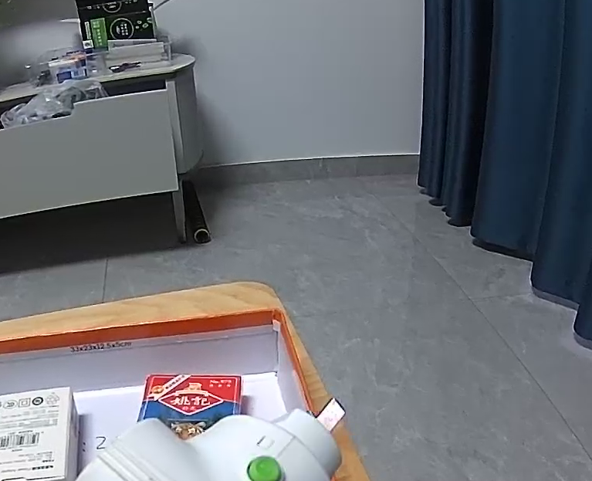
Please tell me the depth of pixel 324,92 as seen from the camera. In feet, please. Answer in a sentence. I'd estimate 5.6 feet.
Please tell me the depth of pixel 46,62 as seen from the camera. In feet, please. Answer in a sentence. I'd estimate 4.3 feet.
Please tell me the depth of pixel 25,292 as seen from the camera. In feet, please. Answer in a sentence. I'd estimate 4.0 feet.
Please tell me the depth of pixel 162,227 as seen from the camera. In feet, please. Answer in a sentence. I'd estimate 5.0 feet.
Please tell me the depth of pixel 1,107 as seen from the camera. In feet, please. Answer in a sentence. I'd estimate 3.9 feet.
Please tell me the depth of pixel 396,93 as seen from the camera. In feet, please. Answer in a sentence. I'd estimate 5.7 feet.
